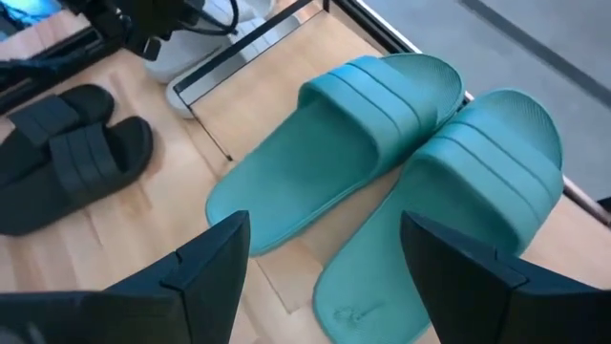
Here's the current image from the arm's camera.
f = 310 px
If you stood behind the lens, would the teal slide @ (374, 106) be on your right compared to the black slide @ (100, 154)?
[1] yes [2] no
[1]
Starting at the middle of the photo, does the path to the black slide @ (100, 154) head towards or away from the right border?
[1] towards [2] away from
[2]
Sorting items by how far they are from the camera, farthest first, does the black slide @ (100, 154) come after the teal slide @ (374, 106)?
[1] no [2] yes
[1]
